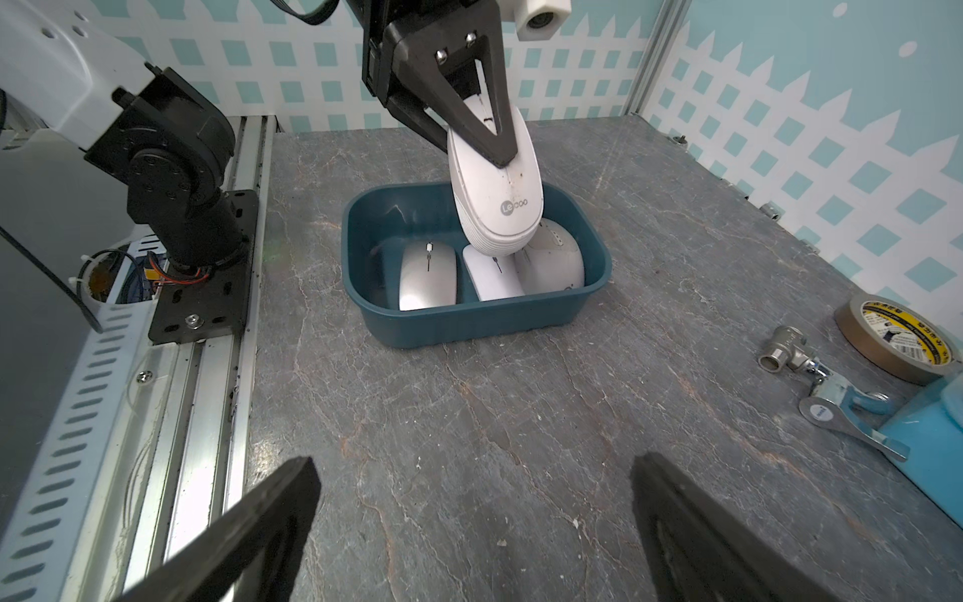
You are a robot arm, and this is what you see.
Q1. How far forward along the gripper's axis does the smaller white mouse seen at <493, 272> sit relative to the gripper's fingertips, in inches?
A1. 10 inches more.

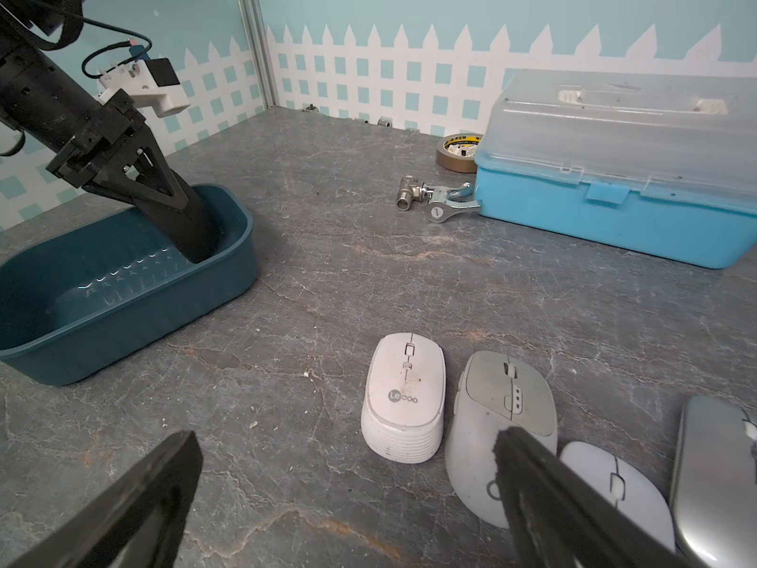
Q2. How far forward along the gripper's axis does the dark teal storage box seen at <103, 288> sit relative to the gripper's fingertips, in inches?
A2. 11 inches more.

